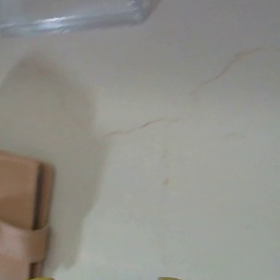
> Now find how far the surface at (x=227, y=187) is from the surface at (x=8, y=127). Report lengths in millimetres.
149 mm.
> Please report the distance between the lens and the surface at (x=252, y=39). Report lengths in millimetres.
192 mm.
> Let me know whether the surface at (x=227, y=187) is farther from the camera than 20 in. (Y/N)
N.
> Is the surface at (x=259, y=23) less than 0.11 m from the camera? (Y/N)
N.
